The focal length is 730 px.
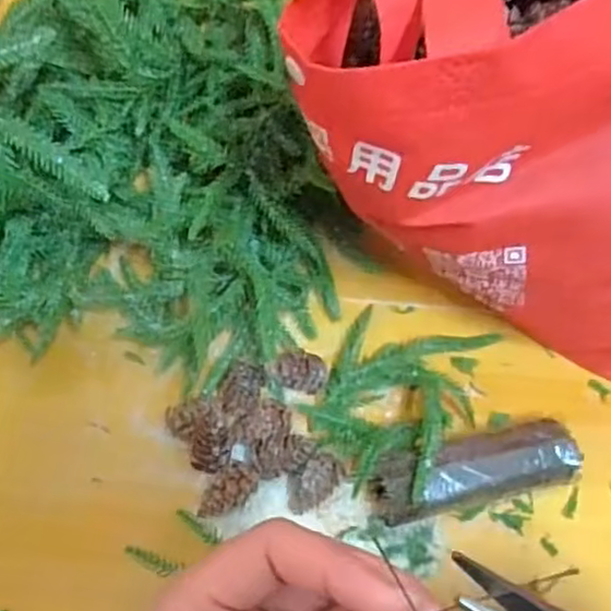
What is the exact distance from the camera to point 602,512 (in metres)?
0.404

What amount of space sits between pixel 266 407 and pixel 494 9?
0.704 ft

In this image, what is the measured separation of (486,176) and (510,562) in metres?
0.198

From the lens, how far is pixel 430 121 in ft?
0.946

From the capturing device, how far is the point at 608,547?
1.299 ft

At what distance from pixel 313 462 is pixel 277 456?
0.063 ft

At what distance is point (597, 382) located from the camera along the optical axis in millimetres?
446

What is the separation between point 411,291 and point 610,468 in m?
0.151

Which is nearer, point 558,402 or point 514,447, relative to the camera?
point 514,447

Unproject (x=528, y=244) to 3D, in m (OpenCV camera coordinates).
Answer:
(0.106, -0.027, 0.372)

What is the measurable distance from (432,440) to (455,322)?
0.097m

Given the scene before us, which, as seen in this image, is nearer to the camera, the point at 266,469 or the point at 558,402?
the point at 266,469

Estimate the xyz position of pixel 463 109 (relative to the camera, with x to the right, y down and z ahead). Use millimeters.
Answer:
(56, -70, 286)

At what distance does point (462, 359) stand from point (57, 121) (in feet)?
0.909

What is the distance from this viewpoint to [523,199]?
0.352m

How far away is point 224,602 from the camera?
18.8 cm

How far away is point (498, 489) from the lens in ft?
1.265

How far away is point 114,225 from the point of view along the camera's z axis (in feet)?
1.375

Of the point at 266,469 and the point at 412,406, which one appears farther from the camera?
the point at 412,406

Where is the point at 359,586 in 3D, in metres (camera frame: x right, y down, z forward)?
(0.013, 0.070, 0.178)

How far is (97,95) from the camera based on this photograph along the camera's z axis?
0.446m
